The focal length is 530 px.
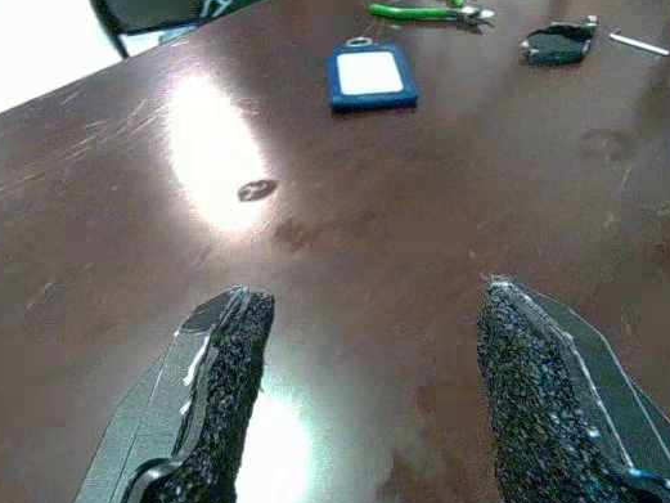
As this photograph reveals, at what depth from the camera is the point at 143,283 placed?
0.263 metres

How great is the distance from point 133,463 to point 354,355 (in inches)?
6.49

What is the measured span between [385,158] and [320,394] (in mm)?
169

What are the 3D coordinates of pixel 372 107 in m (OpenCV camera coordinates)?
(0.027, -0.105, 0.377)

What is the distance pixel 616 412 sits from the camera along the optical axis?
0.069m

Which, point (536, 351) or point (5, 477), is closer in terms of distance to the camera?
point (536, 351)

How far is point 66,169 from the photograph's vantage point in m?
0.348

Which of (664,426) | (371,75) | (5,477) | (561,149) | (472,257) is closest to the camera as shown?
(664,426)

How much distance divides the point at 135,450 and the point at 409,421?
151 millimetres

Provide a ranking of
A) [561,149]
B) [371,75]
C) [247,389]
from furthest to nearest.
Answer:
[371,75] → [561,149] → [247,389]

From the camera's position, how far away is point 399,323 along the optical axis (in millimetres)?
235

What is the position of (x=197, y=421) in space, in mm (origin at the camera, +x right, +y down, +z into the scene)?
(-19, 23, 70)

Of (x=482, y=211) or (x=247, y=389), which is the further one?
(x=482, y=211)

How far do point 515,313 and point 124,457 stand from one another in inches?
2.64

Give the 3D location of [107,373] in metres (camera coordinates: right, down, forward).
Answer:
(-0.100, 0.053, 0.225)

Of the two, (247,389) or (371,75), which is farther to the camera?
(371,75)

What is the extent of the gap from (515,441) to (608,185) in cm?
25.0

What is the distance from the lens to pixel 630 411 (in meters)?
0.070

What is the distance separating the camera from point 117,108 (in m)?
0.406

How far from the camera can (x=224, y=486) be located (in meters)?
0.074

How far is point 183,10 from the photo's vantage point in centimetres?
81.3

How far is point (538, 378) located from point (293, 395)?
14.4 centimetres

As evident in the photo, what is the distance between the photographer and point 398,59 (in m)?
0.414
